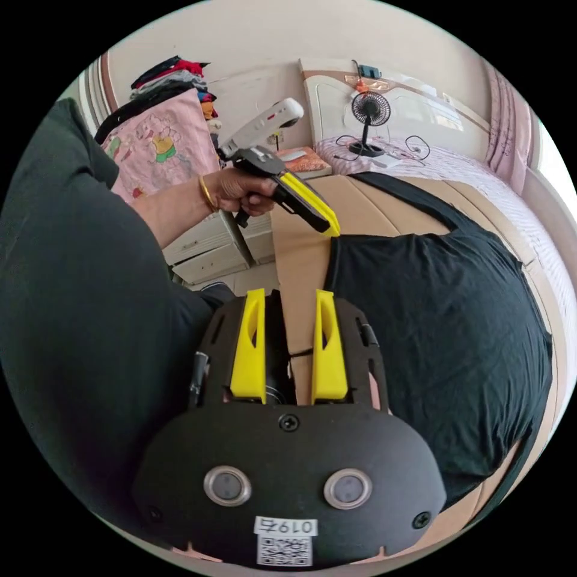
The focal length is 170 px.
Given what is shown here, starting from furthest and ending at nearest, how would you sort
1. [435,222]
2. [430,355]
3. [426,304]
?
[435,222], [426,304], [430,355]

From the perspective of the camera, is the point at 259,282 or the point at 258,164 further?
the point at 259,282

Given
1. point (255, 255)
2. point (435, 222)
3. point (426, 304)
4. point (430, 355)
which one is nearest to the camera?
point (430, 355)

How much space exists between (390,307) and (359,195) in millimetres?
366

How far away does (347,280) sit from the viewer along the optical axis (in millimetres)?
269

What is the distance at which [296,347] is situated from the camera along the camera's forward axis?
239 mm

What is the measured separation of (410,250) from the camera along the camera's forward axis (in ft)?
0.877

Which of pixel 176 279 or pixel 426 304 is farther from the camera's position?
pixel 176 279

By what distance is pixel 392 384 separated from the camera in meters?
0.174

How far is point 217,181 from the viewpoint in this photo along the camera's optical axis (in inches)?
8.23

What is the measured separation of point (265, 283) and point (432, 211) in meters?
1.003

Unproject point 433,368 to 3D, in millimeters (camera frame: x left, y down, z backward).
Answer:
(-194, 103, -167)

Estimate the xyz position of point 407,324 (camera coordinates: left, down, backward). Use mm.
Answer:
(-169, 45, -208)

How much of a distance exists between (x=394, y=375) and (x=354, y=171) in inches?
30.30

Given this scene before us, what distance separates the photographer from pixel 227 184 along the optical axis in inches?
8.21

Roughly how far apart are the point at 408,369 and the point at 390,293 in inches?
4.58

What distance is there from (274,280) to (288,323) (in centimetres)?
90.2

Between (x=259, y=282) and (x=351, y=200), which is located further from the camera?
(x=259, y=282)

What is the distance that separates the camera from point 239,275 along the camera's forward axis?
4.069ft

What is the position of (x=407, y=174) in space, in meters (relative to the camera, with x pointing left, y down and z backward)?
(-0.509, -0.517, -0.523)

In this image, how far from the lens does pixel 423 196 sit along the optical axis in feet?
1.300

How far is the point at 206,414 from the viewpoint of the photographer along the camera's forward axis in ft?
0.147

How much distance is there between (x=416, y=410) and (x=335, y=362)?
0.199m
